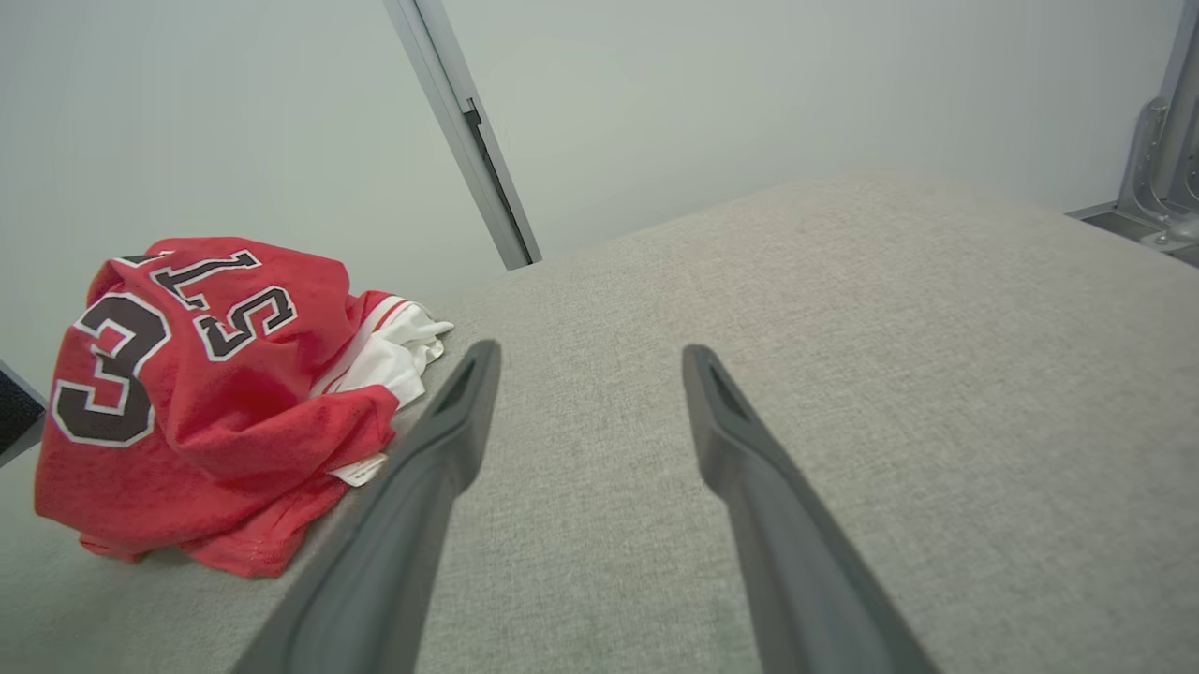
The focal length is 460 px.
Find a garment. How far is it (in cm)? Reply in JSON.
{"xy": [207, 392], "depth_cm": 19.5}
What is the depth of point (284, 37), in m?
0.577
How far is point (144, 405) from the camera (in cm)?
20.8
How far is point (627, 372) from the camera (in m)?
0.253
